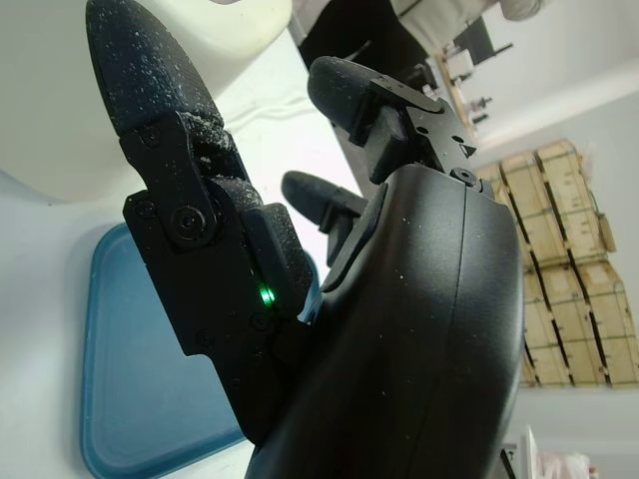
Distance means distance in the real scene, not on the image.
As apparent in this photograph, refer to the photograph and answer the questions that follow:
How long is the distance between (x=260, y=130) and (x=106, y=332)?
275 millimetres

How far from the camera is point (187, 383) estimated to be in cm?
21.1

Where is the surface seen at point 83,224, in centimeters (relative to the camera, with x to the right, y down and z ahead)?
(-14.1, -0.6, 18.7)

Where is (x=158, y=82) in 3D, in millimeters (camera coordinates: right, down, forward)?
(-35, -35, 70)

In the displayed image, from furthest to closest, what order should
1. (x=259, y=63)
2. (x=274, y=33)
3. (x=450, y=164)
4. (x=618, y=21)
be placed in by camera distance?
(x=618, y=21), (x=259, y=63), (x=274, y=33), (x=450, y=164)

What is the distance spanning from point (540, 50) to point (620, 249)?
6.197 ft

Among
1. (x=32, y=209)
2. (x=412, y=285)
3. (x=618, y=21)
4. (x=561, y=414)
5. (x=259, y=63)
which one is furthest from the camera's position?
(x=561, y=414)

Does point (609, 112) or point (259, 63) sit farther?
point (609, 112)

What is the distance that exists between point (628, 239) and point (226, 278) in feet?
11.796

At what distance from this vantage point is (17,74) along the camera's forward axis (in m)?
0.117

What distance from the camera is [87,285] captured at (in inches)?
7.06

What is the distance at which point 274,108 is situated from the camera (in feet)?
1.340

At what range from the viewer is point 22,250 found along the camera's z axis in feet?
0.522

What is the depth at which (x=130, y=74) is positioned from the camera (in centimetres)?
6.9

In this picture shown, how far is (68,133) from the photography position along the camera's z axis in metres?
0.142

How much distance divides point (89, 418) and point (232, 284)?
160 mm

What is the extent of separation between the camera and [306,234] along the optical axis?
1.263 ft

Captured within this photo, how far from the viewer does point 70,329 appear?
16.6 cm

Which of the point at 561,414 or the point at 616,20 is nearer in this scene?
the point at 616,20

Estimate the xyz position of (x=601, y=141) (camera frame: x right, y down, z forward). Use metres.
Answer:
(2.445, -0.776, 2.439)

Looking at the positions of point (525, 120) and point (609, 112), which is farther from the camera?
point (525, 120)

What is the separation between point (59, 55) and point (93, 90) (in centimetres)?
1.6

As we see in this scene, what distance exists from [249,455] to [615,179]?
3.454m
